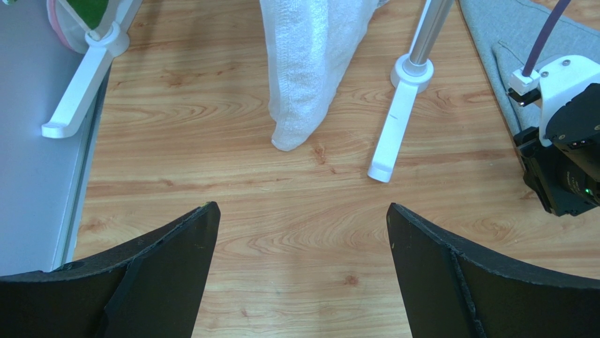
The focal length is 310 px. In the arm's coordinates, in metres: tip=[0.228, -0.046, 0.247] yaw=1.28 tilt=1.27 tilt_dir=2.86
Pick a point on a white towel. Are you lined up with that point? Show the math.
White towel: pixel (315, 28)
Spot straight below the gripper: (308, 264)
Offset right in the image: about 0.007 m
Offset up in the image: about 0.158 m
Image right, in the arm's axes = (cos(yaw), sin(yaw)) = (cos(1.28), sin(1.28)) = (0.287, 0.958)
Image up, in the arm's axes = (-sin(yaw), cos(yaw)) = (-0.958, 0.287)
Move = offset right * image right + offset up * image up = 0.007 * (0.287, 0.958) + 0.158 * (-0.958, 0.287) = (-0.149, 0.052) m
Goal = tip + move = (0.228, -0.046) + (-0.149, 0.052) = (0.079, 0.006) m
Distance to move = sqrt((-0.149)^2 + 0.052^2) = 0.158 m
Lined up (within 0.02 m)? 0.158 >= 0.02, so no
